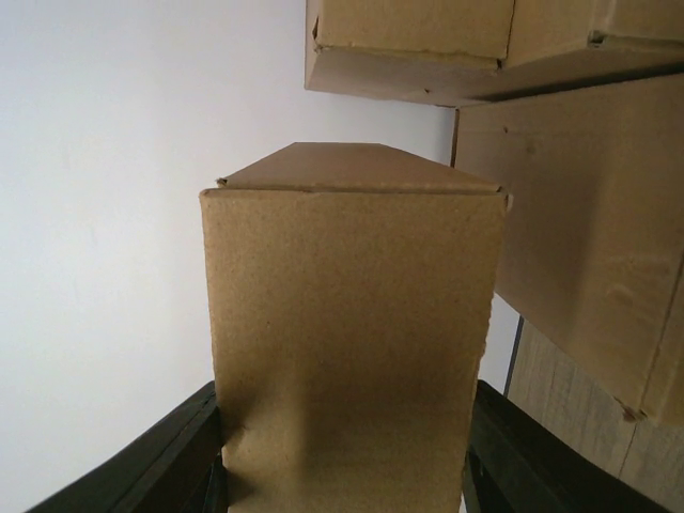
> Need depth of the folded brown box at pixel column 353, row 342 from the camera.
Approximately 81 mm.
> What is the distance between the camera and the point at column 575, row 65?
Approximately 116 mm.
> What distance is the point at column 376, row 204 from the camera at?
Approximately 75 mm.
